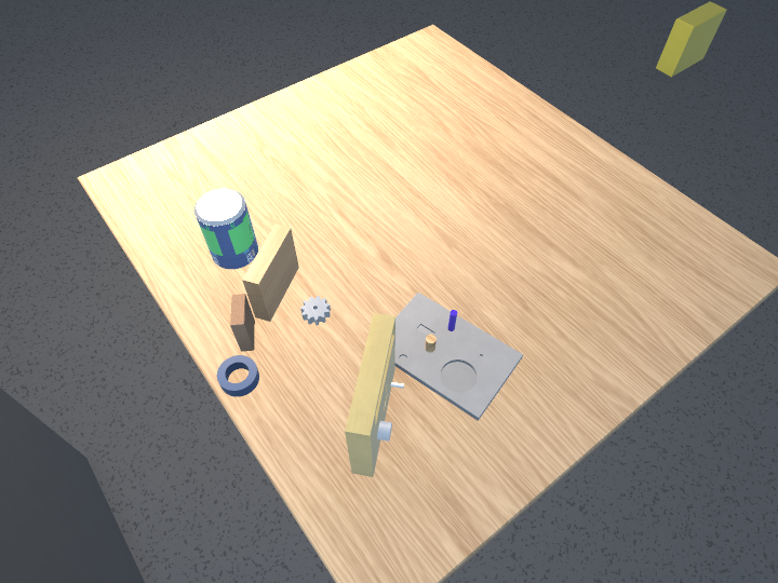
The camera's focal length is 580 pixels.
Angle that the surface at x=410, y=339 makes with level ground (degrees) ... 0
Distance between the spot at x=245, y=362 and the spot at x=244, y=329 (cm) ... 5
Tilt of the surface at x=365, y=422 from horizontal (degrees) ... 1
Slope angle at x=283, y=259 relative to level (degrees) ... 90
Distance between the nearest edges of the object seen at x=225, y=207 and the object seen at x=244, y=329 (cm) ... 10
